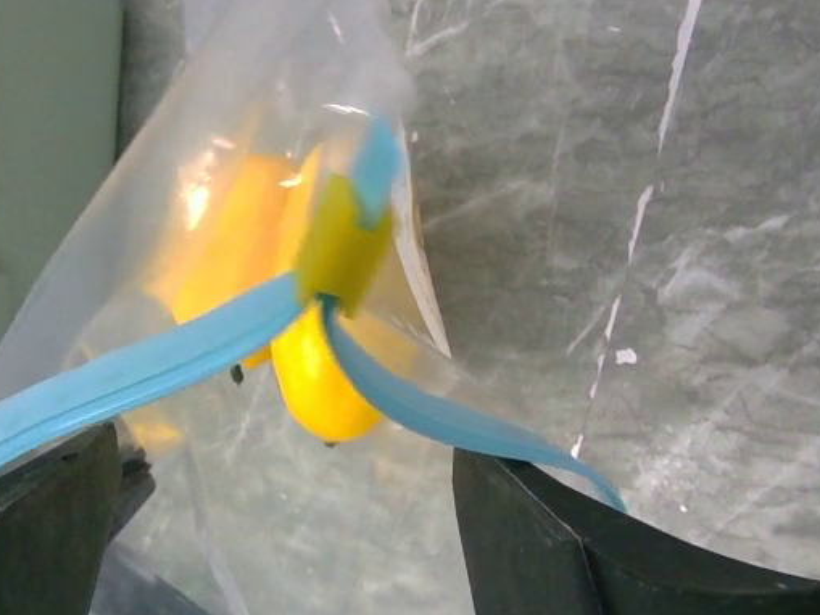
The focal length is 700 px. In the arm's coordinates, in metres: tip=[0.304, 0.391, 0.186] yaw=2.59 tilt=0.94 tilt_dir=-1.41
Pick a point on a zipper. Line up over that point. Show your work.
Zipper: pixel (120, 377)
Going straight down, the gripper lands at: (591, 336)
Offset right in the image ~ -0.005 m
Offset up in the image ~ 0.021 m, after correcting for the viewing angle (in raw pixels, the point is below the landing spot)
Image right, in the arm's axes = (cos(yaw), sin(yaw)) = (cos(2.59), sin(2.59)) = (-0.852, 0.524)
Image up, in the arm's axes = (-sin(yaw), cos(yaw)) = (-0.524, -0.852)
Move = offset right * image right + offset up * image up = -0.005 * (-0.852, 0.524) + 0.021 * (-0.524, -0.852) = (-0.007, -0.021) m
Goal = tip + move = (0.304, 0.391) + (-0.007, -0.021) = (0.297, 0.370) m
Length of the move = sqrt((-0.007)**2 + (-0.021)**2) = 0.022 m
Already lined up (within 0.02 m)? 0.022 >= 0.02, so no
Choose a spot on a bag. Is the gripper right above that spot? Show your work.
Bag: pixel (295, 506)
Going straight down, the gripper lands at: (591, 336)
Offset right in the image ~ -0.157 m
Offset up in the image ~ -0.117 m
Image right, in the arm's axes = (cos(yaw), sin(yaw)) = (cos(2.59), sin(2.59)) = (-0.852, 0.524)
Image up, in the arm's axes = (-sin(yaw), cos(yaw)) = (-0.524, -0.852)
Move = offset right * image right + offset up * image up = -0.157 * (-0.852, 0.524) + (-0.117) * (-0.524, -0.852) = (0.195, 0.017) m
Goal = tip + move = (0.304, 0.391) + (0.195, 0.017) = (0.499, 0.408) m
Length of the move = sqrt(0.195**2 + 0.017**2) = 0.196 m
Lined up (within 0.02 m)? 0.196 >= 0.02, so no
